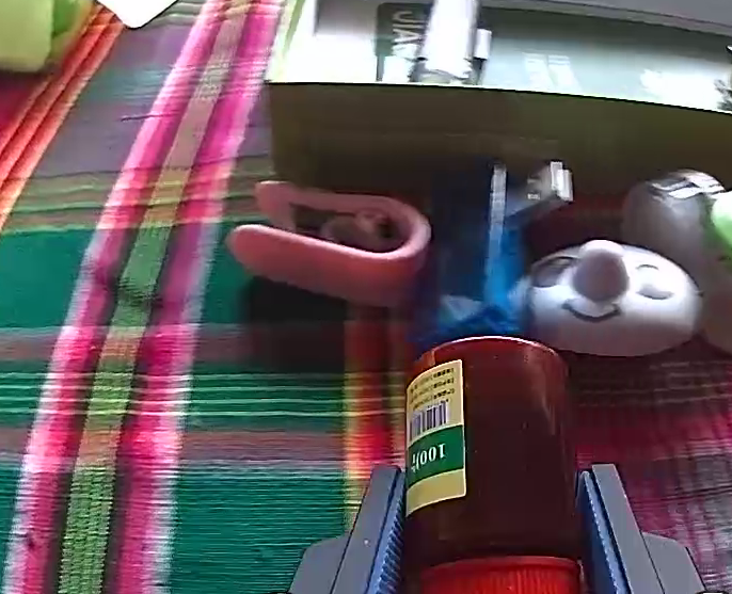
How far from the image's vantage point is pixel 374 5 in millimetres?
275

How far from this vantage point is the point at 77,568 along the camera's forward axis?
121mm

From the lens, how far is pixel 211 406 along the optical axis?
147 mm

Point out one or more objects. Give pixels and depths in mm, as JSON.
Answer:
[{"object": "green-walled box", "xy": [598, 137], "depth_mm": 171}, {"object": "brown pill bottle", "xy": [496, 446], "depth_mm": 105}]

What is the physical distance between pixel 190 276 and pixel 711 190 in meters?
0.141

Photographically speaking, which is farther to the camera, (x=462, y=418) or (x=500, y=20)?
(x=500, y=20)

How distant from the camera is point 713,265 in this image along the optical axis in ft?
0.487

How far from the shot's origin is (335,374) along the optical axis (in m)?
0.152

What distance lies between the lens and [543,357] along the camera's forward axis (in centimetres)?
11.4

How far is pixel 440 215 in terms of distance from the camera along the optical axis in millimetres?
164

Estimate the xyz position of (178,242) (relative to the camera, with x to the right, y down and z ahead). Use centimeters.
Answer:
(-5.4, -1.5, 18.1)

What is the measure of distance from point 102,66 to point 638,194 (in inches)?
8.60

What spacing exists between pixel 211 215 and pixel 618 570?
0.146 m

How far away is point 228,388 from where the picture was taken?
0.150m

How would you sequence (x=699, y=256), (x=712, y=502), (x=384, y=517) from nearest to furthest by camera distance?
(x=384, y=517) → (x=712, y=502) → (x=699, y=256)

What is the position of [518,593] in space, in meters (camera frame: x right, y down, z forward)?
(0.023, 0.047, 0.094)

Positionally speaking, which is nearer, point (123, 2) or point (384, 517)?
point (384, 517)

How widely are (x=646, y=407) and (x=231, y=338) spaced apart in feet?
0.332
